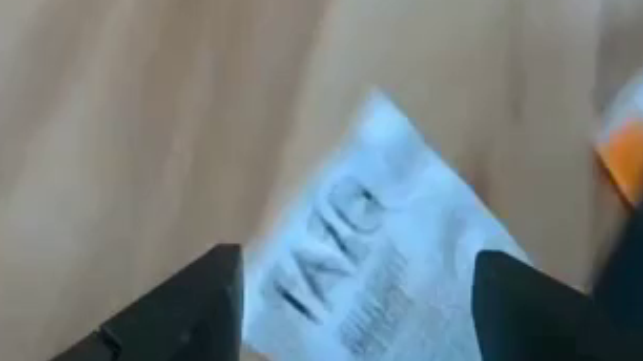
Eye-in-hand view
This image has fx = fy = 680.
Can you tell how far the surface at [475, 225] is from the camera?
Approximately 16 cm
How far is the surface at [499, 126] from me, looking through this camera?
Approximately 17 cm
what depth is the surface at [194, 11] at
Approximately 13 cm
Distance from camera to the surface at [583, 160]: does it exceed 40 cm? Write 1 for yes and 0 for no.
0
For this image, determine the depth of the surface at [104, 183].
Approximately 11 cm
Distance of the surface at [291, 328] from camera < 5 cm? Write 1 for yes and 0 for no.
0
